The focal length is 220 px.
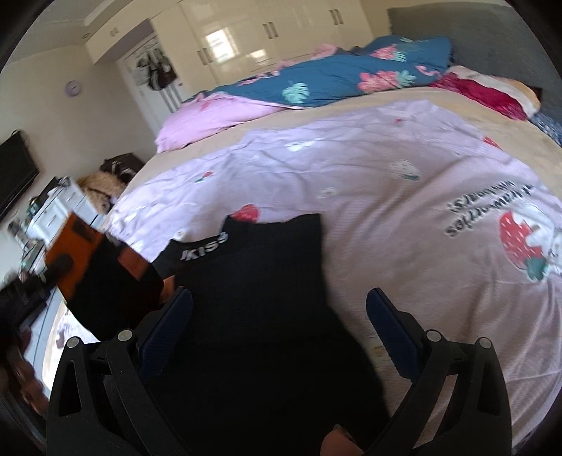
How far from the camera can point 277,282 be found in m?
0.248

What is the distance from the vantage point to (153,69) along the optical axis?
2.057 meters

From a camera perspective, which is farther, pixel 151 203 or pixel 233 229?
pixel 151 203

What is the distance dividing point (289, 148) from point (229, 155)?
215 mm

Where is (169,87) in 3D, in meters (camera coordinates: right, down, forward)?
(-1.626, -2.128, 2.361)

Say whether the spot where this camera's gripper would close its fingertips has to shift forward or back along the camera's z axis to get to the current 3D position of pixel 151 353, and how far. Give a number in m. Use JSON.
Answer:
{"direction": "back", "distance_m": 0.066}

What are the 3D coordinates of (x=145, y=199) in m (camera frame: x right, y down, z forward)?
(-0.442, -0.103, 0.610)

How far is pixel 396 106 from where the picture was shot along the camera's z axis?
1.715 ft

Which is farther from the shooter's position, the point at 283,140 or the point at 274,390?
the point at 283,140

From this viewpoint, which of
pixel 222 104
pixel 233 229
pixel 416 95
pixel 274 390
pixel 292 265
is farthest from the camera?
pixel 222 104

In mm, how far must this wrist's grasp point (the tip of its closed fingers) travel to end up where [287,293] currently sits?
109

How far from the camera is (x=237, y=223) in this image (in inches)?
13.71

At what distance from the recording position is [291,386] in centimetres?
15.6

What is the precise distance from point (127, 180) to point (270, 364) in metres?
2.201

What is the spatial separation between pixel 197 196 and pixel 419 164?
1.622 feet

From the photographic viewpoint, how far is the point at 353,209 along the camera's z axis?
0.300 m

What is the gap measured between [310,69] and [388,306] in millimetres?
977

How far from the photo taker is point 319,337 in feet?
0.601

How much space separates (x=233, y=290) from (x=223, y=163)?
43.3cm

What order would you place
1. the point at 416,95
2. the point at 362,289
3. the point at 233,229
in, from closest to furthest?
the point at 362,289 → the point at 233,229 → the point at 416,95

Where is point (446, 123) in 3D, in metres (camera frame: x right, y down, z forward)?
(0.418, -0.269, 0.365)

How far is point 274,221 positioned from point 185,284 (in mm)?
171

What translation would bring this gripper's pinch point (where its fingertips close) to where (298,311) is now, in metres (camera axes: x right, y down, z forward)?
(0.018, 0.047, 0.082)

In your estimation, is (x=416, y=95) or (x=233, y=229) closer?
(x=233, y=229)

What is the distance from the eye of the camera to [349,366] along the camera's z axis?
154 millimetres

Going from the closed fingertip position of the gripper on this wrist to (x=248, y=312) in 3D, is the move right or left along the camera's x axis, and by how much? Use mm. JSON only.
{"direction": "left", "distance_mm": 37}

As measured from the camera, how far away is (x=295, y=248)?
0.272 metres
